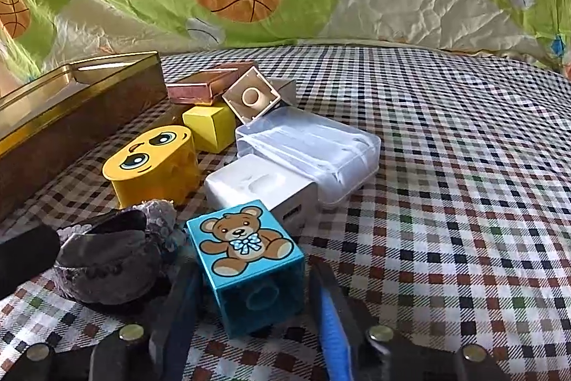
[request] Suppose I mirror this picture across its horizontal axis. Would the tin at x=50, y=120 then appear on the left or right?
[reply] Left.
[request] Starting a slow upward pan at the bottom of the picture, which would a viewer see before the other: the blue bear block at x=247, y=264 or the tan lettered cube at x=253, y=96?
[reply] The blue bear block.
